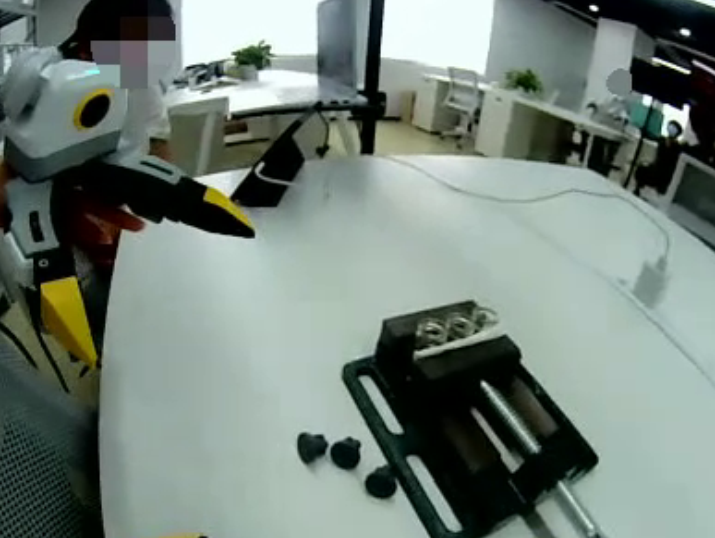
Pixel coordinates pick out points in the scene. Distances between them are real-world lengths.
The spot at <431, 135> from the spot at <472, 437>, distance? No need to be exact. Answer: 455 cm
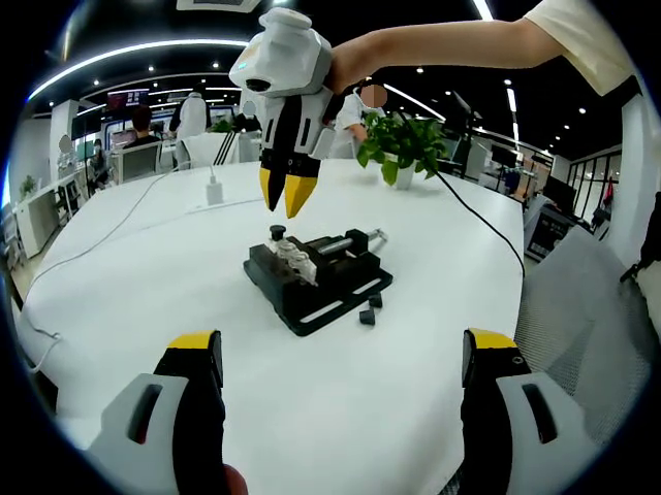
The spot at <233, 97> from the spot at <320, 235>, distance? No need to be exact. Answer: 624 cm
